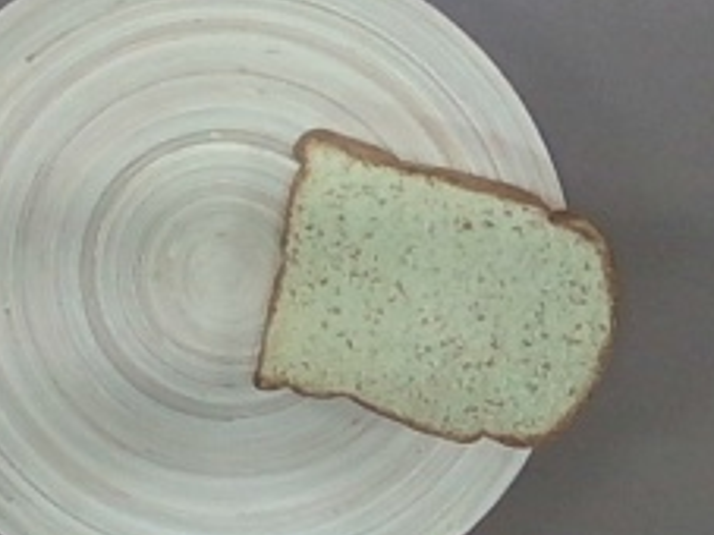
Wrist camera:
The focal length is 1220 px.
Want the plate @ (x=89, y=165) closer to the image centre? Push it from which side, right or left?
Left
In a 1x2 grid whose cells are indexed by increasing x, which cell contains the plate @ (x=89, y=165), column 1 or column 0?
Column 0
